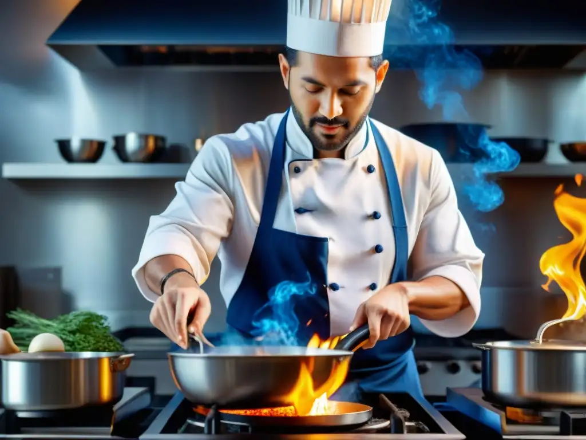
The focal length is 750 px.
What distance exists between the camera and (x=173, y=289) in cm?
145

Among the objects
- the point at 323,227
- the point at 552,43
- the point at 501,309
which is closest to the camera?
the point at 323,227

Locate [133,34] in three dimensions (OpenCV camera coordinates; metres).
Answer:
(-0.56, -0.66, 2.66)

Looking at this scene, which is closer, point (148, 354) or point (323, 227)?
point (323, 227)

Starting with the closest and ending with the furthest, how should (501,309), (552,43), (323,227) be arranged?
1. (323,227)
2. (552,43)
3. (501,309)

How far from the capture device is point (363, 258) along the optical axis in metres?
1.95

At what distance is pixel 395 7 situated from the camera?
286 cm

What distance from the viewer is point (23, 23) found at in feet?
10.9

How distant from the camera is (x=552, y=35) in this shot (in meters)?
2.62

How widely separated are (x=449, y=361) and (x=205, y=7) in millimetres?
1654

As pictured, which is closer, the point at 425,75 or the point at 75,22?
the point at 75,22

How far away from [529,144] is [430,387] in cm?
104

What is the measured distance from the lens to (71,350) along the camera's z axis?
2303 millimetres

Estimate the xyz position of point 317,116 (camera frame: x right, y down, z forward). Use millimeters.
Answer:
(57, -239, 1732)

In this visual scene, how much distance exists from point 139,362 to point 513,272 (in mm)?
1632

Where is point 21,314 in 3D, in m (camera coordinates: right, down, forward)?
(-0.96, 0.34, 2.67)

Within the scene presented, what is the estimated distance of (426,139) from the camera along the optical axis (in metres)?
3.18

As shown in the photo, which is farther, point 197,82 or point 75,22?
point 197,82

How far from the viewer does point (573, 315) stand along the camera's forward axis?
1.61 meters

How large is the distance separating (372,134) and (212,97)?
1379 millimetres

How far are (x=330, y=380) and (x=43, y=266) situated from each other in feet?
7.61

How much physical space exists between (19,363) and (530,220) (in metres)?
2.51

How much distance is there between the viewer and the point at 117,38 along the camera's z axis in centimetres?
263
